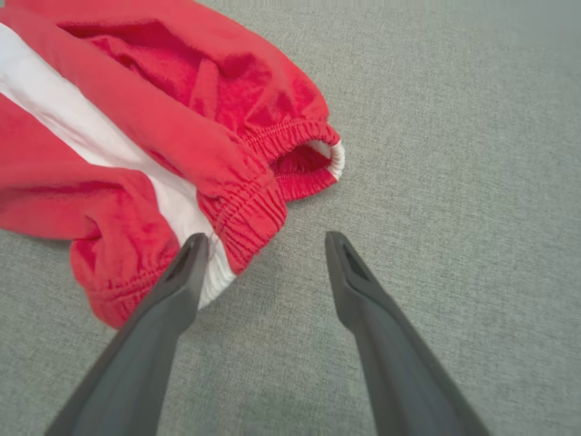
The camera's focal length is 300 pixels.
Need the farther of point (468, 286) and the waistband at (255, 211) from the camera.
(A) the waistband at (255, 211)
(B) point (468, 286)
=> (B)
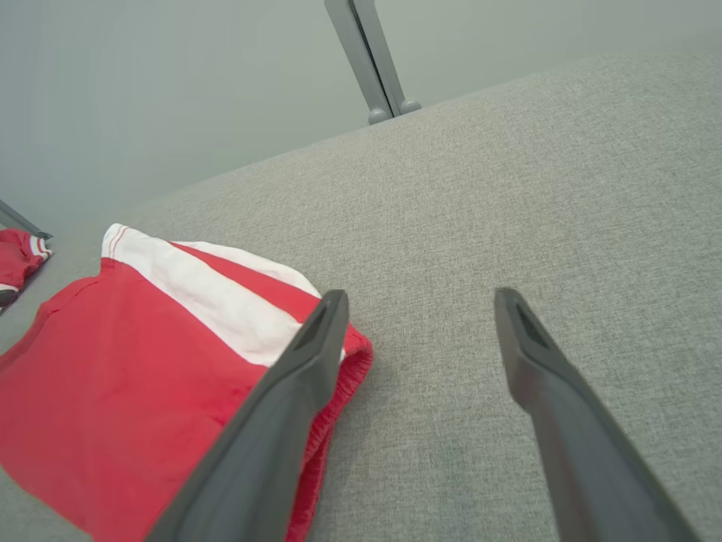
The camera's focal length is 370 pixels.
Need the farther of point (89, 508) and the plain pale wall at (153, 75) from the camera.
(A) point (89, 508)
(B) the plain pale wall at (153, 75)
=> (B)
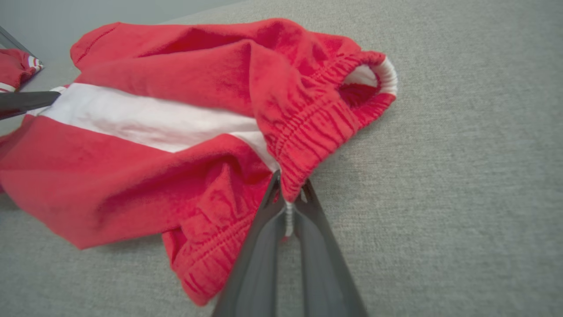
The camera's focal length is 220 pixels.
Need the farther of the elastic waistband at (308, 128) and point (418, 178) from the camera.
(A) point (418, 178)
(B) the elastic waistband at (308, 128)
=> (A)
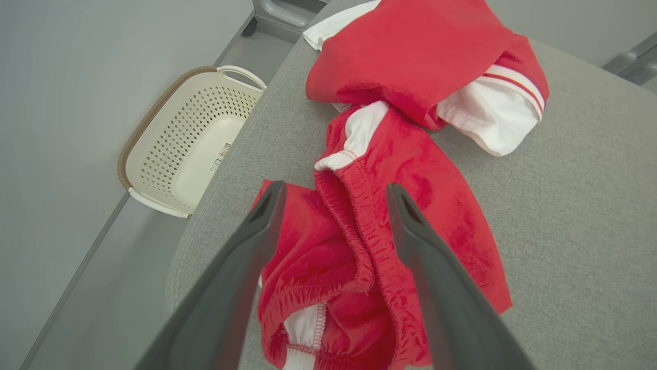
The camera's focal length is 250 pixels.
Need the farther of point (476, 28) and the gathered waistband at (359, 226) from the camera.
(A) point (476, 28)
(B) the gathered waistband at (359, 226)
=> (A)
